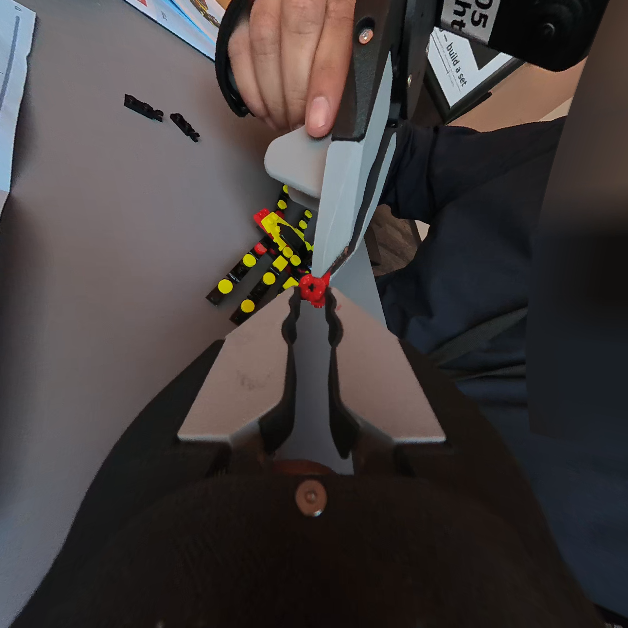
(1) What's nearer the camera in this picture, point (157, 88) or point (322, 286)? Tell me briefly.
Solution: Point (322, 286) is in front.
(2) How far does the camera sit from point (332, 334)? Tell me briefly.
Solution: Roughly 4.3 inches.
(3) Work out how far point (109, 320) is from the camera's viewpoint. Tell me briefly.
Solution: Roughly 4.7 inches from the viewpoint.
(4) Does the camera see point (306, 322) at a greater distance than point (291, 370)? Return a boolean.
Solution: true
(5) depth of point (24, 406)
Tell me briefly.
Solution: It's 3.6 inches away.
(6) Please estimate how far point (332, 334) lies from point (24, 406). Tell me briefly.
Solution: Looks like 4.4 inches.
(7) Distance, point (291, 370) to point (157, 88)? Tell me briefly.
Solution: Somewhere around 9.7 inches.
